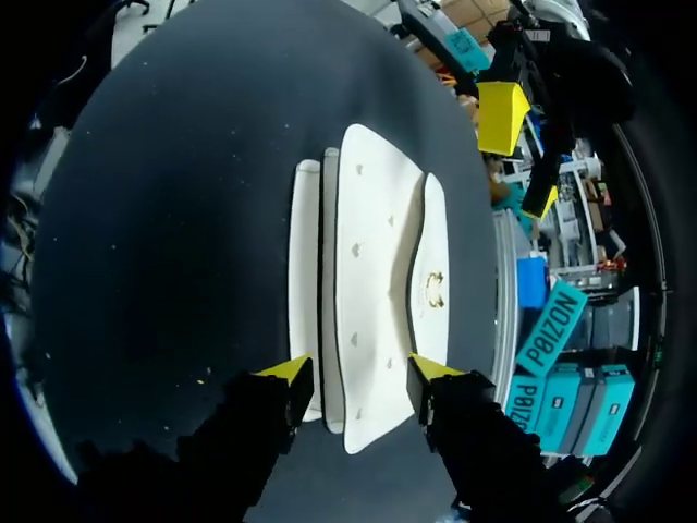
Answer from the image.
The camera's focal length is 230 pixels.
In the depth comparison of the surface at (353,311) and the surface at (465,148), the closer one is the surface at (353,311).
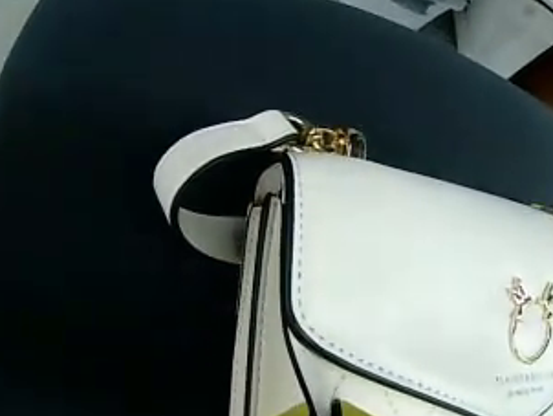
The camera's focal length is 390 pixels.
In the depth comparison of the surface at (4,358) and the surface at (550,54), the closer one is the surface at (4,358).
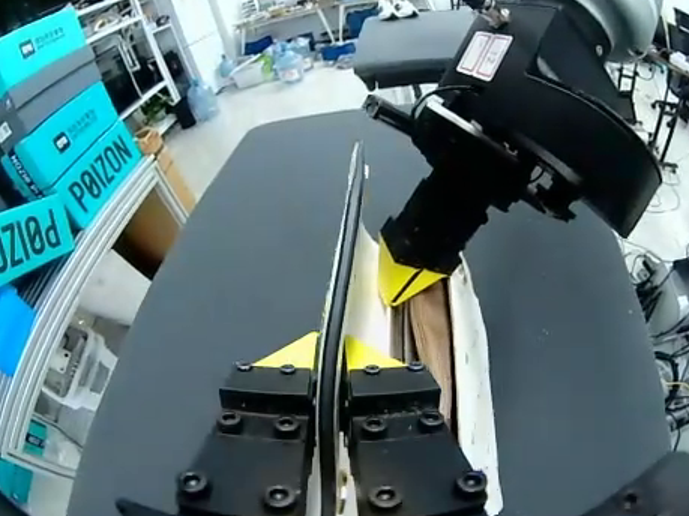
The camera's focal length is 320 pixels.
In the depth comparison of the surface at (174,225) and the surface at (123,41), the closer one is the surface at (174,225).
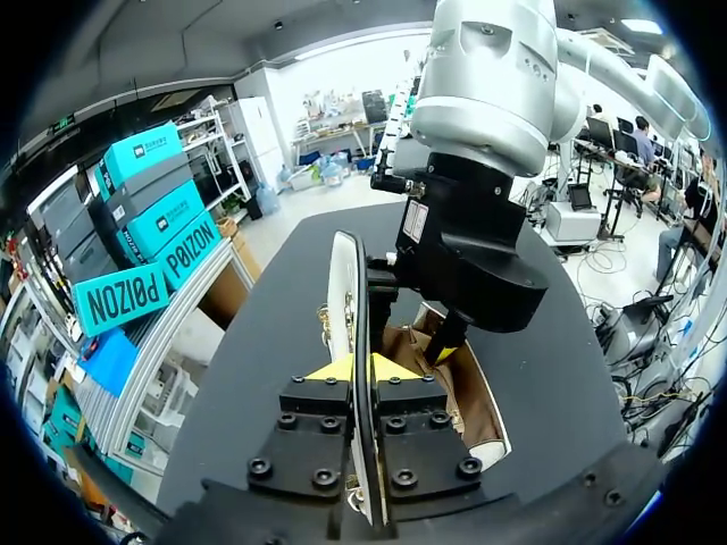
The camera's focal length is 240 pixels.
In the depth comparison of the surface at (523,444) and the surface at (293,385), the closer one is the surface at (293,385).
